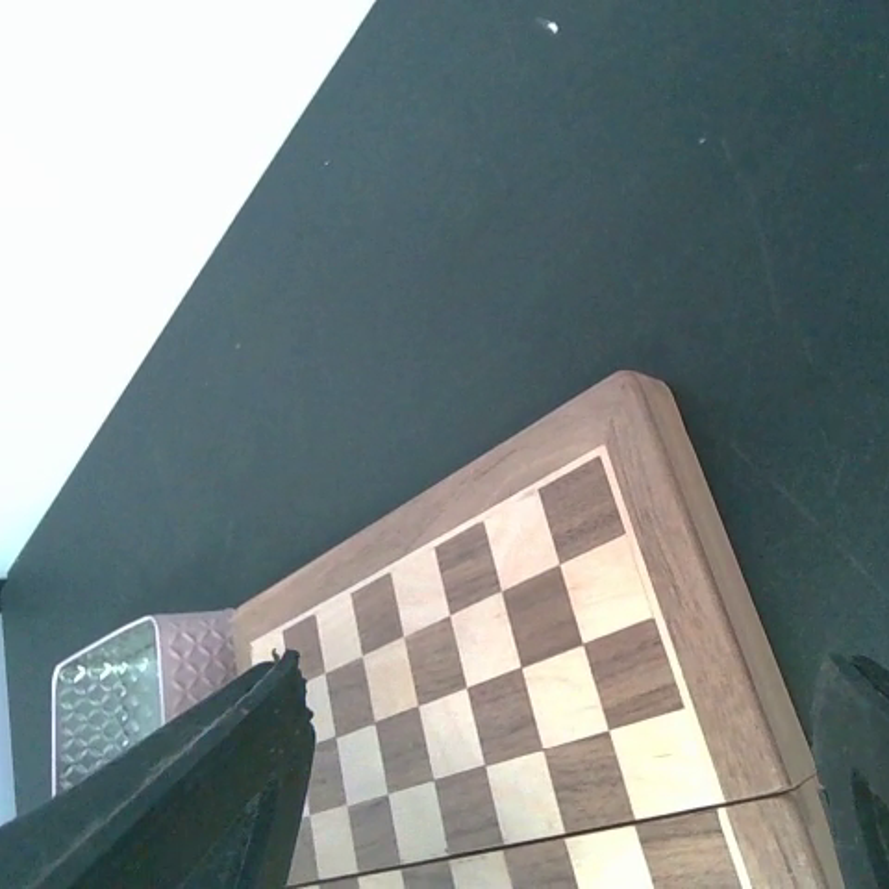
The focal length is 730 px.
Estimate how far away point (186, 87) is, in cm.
46.8
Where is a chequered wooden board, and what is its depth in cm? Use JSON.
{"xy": [500, 702], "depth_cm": 27.5}
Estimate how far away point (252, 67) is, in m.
0.475
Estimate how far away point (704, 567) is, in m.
0.230
